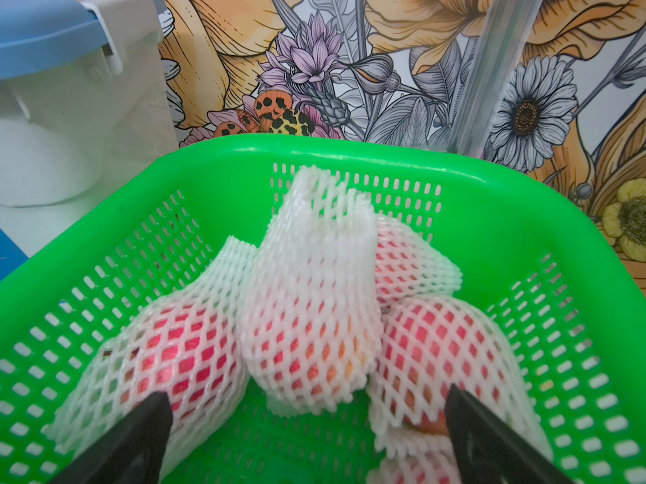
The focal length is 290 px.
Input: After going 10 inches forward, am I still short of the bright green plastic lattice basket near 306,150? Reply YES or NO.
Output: NO
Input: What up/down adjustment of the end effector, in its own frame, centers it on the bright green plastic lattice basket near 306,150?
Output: Approximately 1.9 inches up.
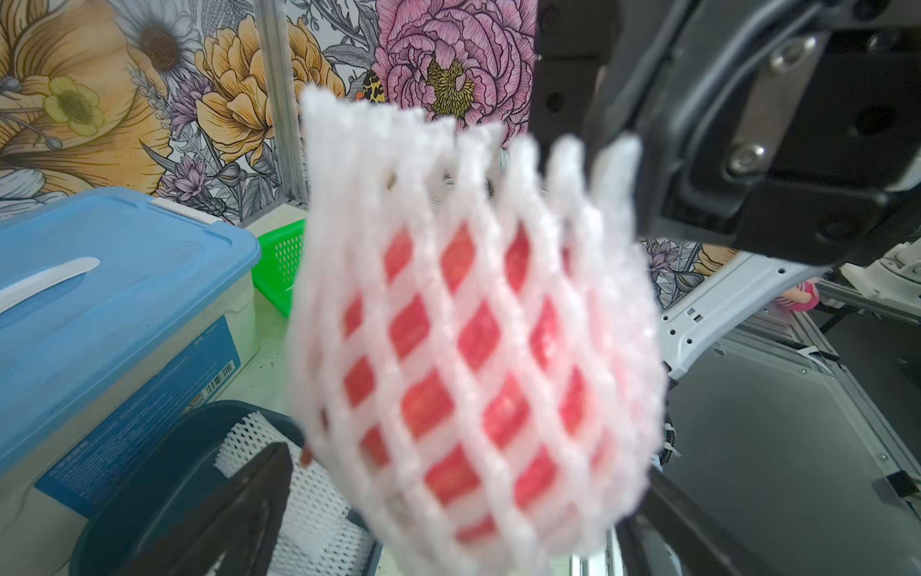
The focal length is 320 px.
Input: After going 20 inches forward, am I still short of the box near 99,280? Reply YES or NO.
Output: NO
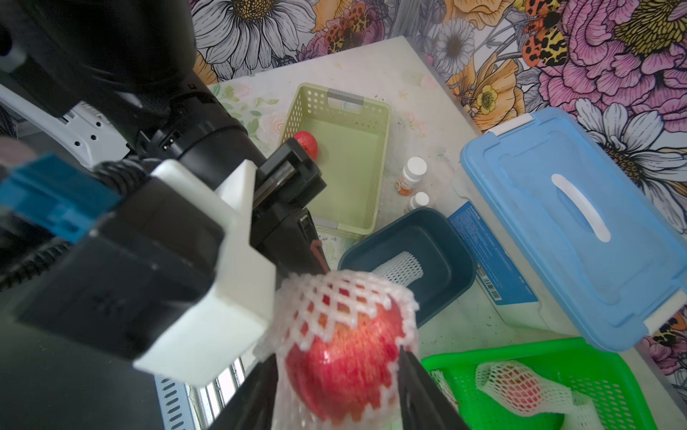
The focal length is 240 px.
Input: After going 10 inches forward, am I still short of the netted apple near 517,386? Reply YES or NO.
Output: NO
